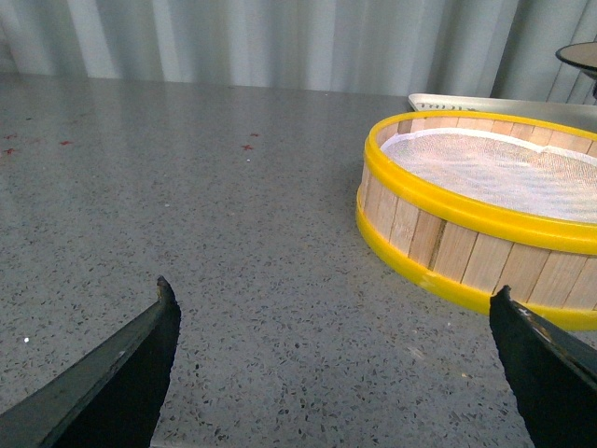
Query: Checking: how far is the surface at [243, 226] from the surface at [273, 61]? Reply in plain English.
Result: The straight-line distance between the surface at [243, 226] and the surface at [273, 61] is 52.9 cm.
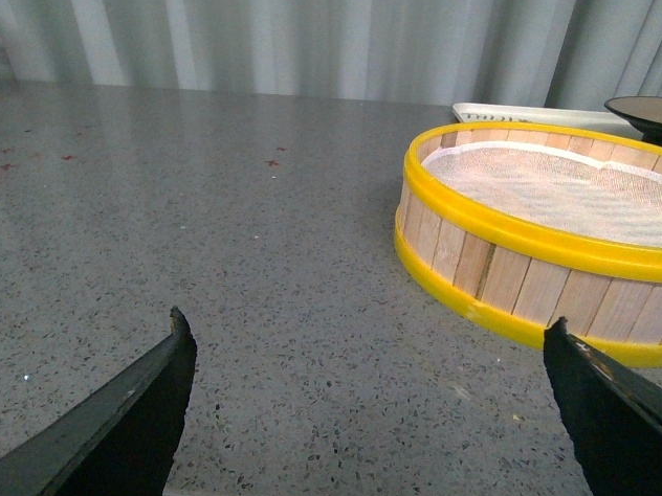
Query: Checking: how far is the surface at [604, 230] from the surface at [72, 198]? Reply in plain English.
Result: The straight-line distance between the surface at [604, 230] and the surface at [72, 198] is 41.0 cm.
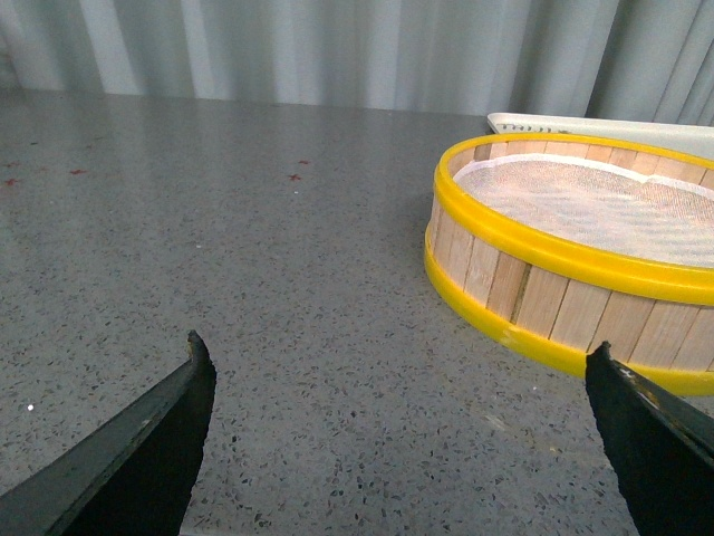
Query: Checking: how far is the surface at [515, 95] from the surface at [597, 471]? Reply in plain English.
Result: The straight-line distance between the surface at [515, 95] and the surface at [597, 471] is 67.7 cm.
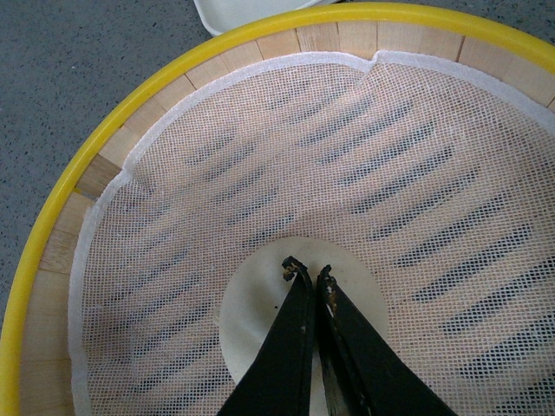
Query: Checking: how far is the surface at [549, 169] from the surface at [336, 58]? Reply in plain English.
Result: The straight-line distance between the surface at [549, 169] and the surface at [336, 58] is 9.2 cm.
